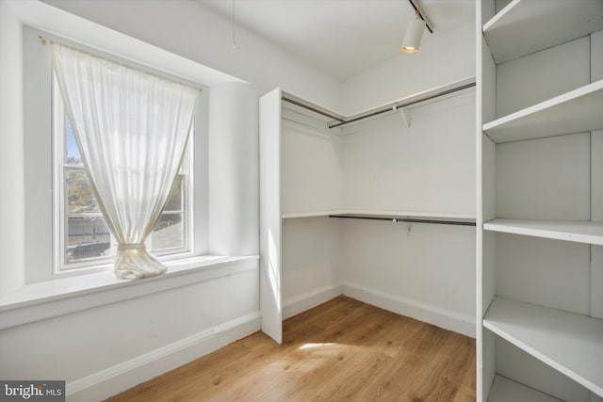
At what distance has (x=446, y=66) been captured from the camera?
221 cm

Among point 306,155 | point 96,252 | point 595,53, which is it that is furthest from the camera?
point 306,155

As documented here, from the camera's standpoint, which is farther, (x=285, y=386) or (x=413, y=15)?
(x=413, y=15)

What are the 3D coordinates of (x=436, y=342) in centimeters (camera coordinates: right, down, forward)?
(115, 120, 201)

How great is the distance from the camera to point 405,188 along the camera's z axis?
2.48 meters

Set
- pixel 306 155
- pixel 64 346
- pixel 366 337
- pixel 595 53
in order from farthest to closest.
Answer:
pixel 306 155, pixel 366 337, pixel 64 346, pixel 595 53

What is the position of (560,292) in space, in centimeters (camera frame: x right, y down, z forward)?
(124, 44, 114)

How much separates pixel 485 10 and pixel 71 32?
238 centimetres

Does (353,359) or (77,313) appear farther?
(353,359)

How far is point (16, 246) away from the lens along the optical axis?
1414 mm

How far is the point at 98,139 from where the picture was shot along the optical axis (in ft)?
5.20

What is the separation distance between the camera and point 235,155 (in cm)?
214

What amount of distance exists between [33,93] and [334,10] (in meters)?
2.20

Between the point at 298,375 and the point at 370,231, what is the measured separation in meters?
1.64

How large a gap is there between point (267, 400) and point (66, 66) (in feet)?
8.07

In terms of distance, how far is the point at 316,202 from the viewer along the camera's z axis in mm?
2758

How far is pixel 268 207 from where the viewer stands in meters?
2.12

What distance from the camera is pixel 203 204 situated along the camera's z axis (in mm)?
2217

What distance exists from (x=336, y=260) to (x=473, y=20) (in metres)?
2.71

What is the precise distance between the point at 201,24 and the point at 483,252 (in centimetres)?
243

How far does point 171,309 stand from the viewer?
1757 mm

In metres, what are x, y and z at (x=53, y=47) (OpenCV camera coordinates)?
(-1.57, -0.97, 1.51)

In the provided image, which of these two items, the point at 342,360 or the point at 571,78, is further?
the point at 342,360
